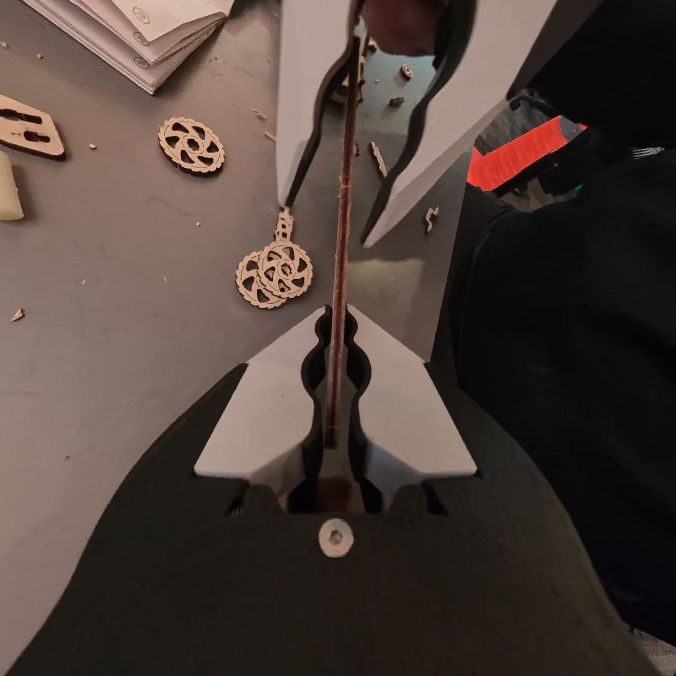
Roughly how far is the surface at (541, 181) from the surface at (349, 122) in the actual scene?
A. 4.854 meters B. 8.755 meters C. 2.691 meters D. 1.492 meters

C

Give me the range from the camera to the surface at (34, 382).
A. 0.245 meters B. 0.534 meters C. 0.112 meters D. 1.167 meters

C

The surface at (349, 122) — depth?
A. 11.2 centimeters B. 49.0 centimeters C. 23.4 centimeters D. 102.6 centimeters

A

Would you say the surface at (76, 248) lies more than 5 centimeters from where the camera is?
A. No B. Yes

B

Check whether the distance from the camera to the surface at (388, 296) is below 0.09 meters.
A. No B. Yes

A

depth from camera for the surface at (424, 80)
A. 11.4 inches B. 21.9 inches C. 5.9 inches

A

